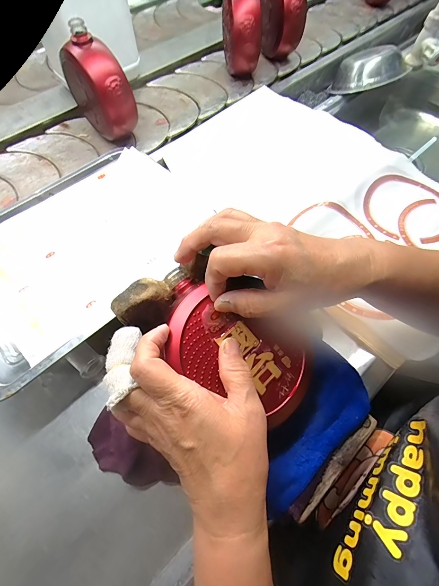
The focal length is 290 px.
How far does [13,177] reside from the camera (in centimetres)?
48.9

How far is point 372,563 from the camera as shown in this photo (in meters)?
0.191

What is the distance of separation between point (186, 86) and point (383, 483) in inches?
29.17

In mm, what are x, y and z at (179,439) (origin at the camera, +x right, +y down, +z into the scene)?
(-26, 97, 190)

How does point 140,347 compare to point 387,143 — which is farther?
point 387,143

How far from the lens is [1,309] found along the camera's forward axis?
344 mm

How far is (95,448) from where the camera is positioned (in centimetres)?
31.2

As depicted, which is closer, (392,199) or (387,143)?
(392,199)

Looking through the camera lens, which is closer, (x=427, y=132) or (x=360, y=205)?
(x=360, y=205)

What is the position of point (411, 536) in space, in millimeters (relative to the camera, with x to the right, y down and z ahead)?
(127, 161, 190)

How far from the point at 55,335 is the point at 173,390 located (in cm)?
19.9

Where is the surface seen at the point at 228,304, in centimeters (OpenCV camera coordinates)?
(0.7, 0.9, 22.6)

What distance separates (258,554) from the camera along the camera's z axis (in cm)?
17.5

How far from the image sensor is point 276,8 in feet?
1.950

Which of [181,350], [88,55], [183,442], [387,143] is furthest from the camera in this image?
[387,143]

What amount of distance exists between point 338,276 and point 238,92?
576mm

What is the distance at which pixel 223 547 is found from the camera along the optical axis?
17.5 cm

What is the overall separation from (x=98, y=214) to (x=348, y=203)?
1.268ft

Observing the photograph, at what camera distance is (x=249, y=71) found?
2.030 ft

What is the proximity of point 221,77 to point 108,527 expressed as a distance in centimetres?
80.6

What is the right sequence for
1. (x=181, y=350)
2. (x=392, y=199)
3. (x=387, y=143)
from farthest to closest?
(x=387, y=143) → (x=392, y=199) → (x=181, y=350)

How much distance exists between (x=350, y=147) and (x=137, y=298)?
556mm

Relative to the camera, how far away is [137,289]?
251 mm
